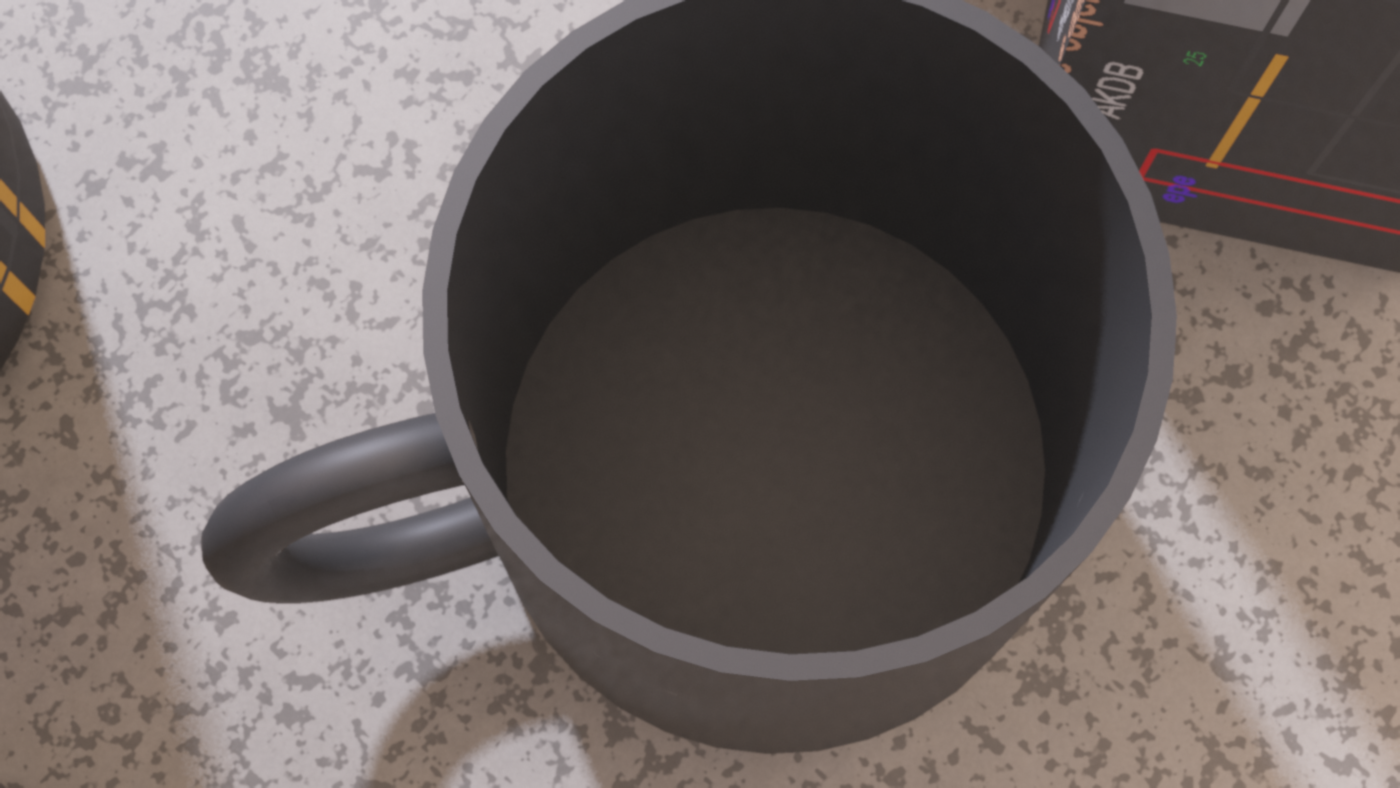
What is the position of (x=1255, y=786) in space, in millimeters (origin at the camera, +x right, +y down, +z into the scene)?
(85, 60, 312)

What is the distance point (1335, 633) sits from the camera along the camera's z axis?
318mm

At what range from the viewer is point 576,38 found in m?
0.255

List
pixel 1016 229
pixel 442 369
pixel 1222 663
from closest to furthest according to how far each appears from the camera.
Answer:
pixel 442 369 < pixel 1016 229 < pixel 1222 663

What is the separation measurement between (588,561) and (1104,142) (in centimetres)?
11.0

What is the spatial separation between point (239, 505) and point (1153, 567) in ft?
0.479

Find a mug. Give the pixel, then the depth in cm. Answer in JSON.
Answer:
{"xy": [761, 366], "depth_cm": 32.6}

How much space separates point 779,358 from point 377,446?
9.3cm

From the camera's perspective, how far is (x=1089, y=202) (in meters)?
0.263

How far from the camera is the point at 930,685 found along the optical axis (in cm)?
26.7

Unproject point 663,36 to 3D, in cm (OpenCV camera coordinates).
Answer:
(-0.5, -4.6, 26.4)

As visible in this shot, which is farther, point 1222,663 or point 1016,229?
point 1222,663

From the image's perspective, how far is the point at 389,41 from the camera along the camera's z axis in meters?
0.346

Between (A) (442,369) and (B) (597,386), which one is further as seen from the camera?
(B) (597,386)

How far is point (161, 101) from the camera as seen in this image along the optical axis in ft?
1.124

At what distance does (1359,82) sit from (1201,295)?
0.064m

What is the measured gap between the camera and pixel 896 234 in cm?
33.0

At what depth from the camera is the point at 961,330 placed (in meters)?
0.327
